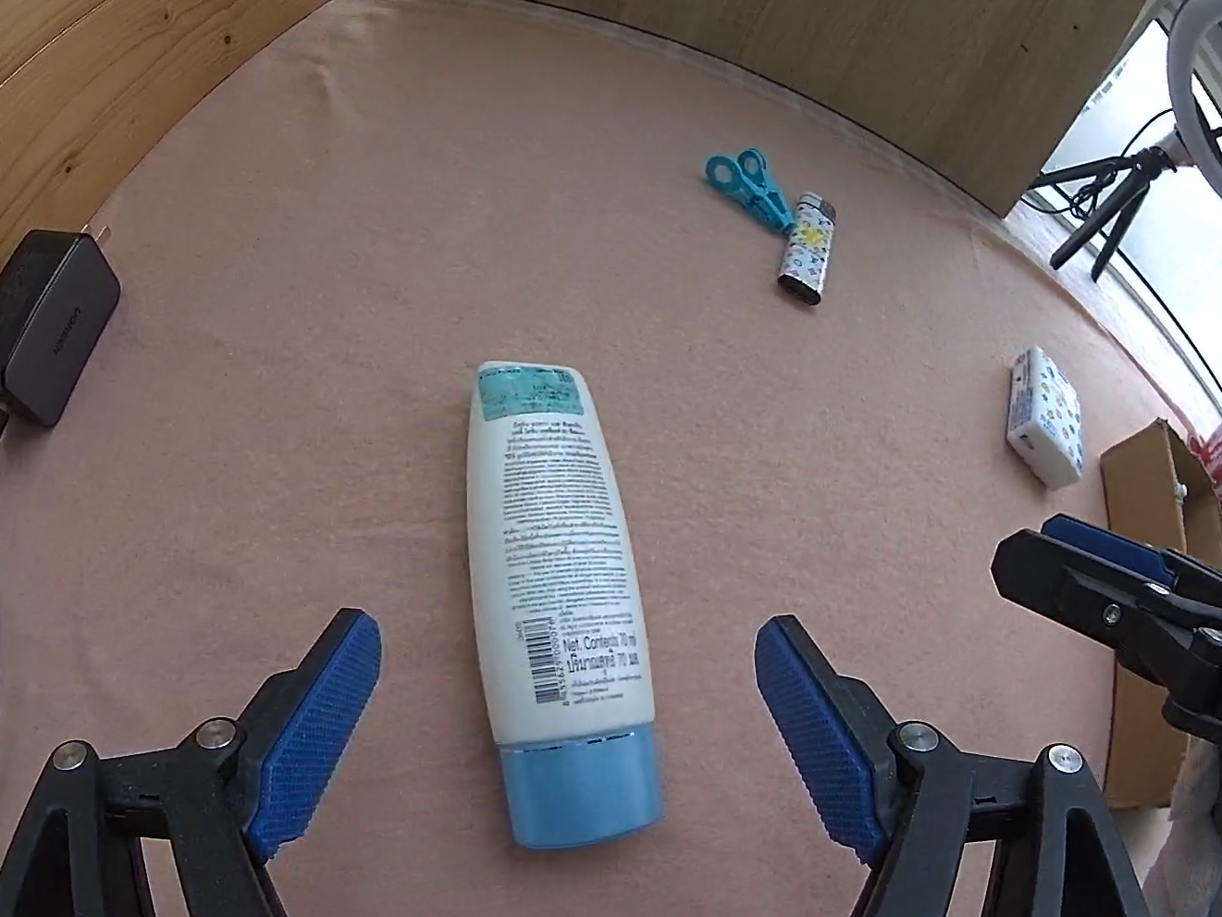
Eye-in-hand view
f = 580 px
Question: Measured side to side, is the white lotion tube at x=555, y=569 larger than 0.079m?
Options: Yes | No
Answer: No

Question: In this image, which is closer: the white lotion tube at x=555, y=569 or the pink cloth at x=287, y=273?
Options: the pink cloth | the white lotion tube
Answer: the white lotion tube

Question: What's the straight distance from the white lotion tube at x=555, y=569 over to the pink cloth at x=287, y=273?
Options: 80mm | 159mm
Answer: 159mm

